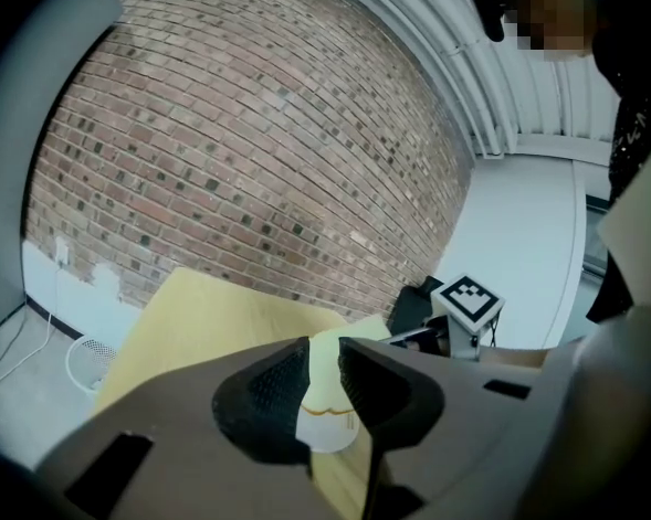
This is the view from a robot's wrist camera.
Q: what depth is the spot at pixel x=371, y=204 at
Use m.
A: ~0.863 meters
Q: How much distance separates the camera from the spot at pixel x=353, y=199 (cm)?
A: ~80.2 centimeters
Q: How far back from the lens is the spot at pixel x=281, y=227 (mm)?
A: ~695 millimeters
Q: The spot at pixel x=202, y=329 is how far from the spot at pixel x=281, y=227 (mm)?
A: ~511 millimeters
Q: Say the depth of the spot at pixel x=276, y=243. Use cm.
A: ~70.7 centimeters
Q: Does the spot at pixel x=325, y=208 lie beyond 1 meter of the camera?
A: no
